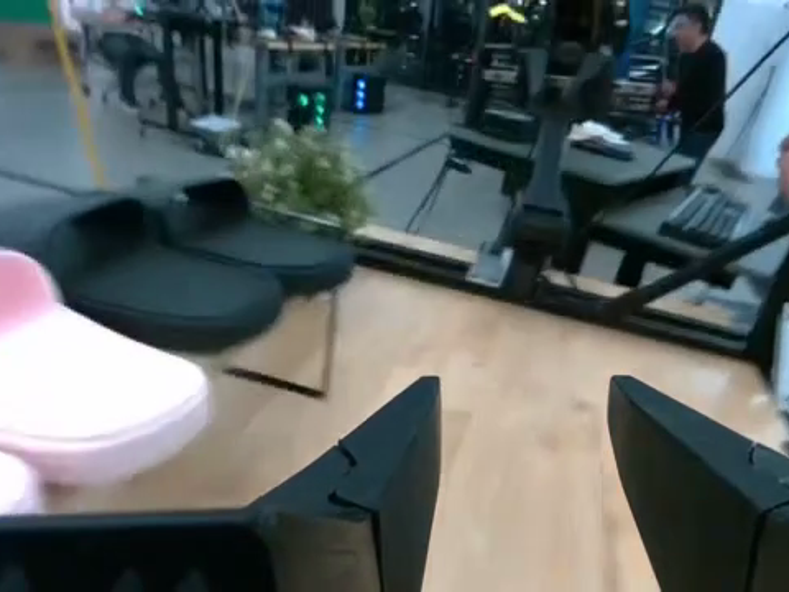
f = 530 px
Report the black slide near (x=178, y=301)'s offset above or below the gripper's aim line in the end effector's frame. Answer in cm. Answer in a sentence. In the gripper's own frame, the vertical correction needed to align with the black slide near (x=178, y=301) is 5.8 cm down.
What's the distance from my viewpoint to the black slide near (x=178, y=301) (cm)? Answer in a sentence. From the viewpoint of this photo, the black slide near (x=178, y=301) is 33.0 cm away.
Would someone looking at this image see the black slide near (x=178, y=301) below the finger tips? No.
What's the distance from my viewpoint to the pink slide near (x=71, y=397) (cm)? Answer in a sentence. From the viewpoint of this photo, the pink slide near (x=71, y=397) is 23.9 cm away.
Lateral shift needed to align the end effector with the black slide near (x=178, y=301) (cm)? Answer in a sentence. The TCP must translate sideways to align with the black slide near (x=178, y=301), by 19.7 cm to the left.
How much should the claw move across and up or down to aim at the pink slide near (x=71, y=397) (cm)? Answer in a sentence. The in-plane displacement between the gripper axis and the pink slide near (x=71, y=397) amounts to 19.5 cm to the left and 6.7 cm down.
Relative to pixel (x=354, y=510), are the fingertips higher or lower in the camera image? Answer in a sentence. The fingertips are higher in the camera image.
